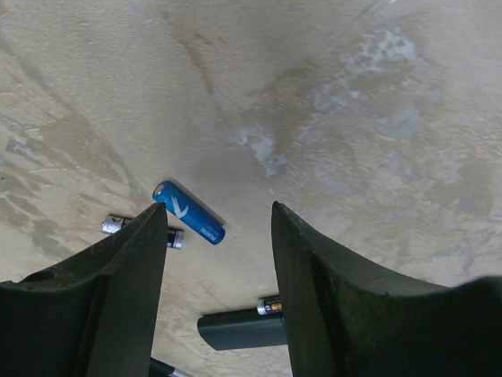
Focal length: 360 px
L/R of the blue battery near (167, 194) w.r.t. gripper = Left
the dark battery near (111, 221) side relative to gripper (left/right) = Left
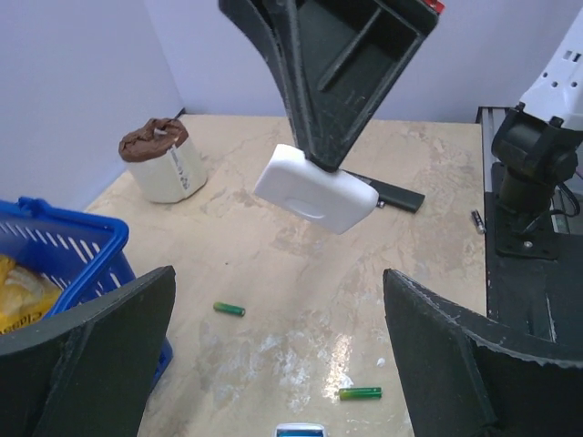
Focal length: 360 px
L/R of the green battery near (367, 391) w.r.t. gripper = Right
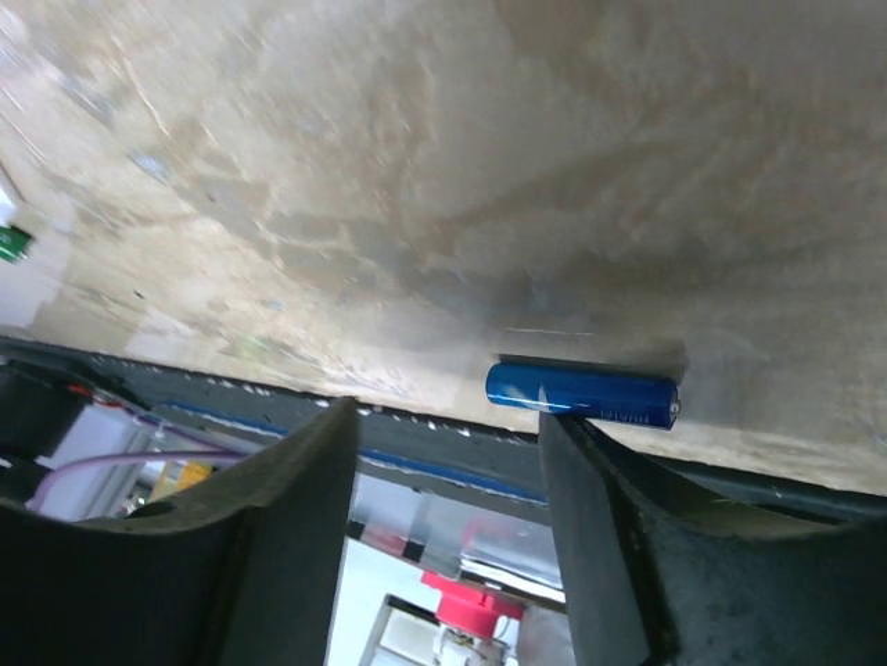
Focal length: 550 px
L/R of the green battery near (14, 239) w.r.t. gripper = Left
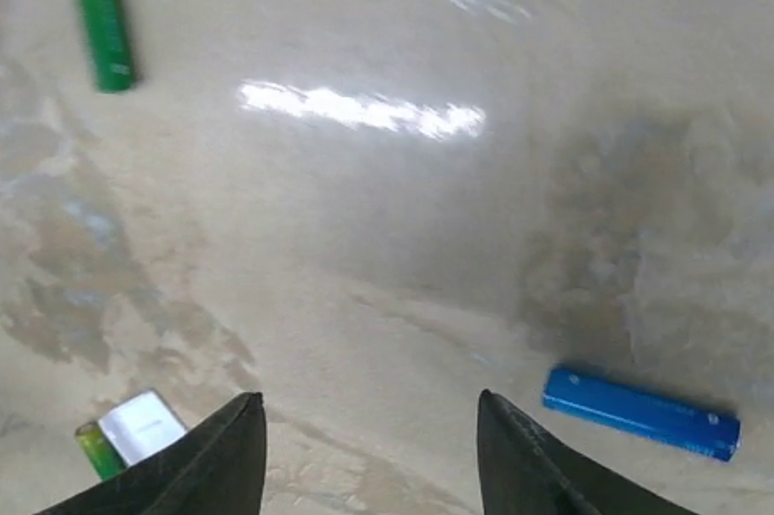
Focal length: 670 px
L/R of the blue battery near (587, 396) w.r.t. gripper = Right
